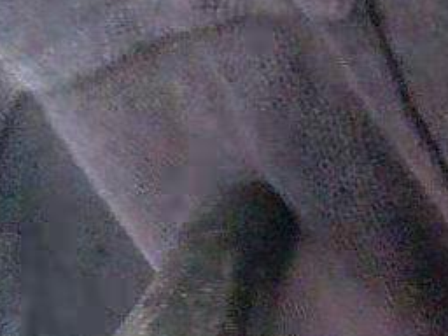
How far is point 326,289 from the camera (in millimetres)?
104

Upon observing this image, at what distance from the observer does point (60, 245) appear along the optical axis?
13.9 cm

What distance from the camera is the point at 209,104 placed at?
0.299 feet

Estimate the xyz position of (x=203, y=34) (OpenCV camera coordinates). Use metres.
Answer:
(-0.002, -0.015, 0.082)

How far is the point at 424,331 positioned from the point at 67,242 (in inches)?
2.78

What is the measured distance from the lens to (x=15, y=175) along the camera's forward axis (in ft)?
0.44

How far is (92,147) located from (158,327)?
0.153 ft

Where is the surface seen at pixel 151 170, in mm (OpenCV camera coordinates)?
(-10, 1, 107)

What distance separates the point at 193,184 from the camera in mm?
104

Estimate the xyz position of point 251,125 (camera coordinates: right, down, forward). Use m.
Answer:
(0.004, -0.005, 0.088)

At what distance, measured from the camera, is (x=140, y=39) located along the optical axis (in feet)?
0.29

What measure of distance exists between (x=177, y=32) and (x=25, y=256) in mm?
72

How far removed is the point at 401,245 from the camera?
3.55 inches

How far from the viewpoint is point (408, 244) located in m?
0.09

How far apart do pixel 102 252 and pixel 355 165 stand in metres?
0.07

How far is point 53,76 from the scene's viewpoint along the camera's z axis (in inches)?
4.02
